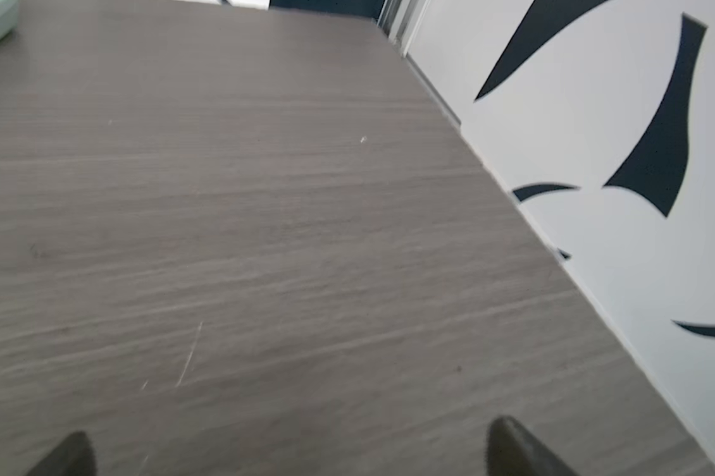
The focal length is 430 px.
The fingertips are seventy-seven millimetres off the work surface.
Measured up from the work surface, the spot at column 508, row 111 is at sixteen millimetres.
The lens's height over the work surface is one hundred seventy-six millimetres.
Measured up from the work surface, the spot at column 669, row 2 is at one hundred thirty-four millimetres.
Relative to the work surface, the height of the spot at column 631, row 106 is seventy-eight millimetres.
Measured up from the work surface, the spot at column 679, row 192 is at fifty-eight millimetres.
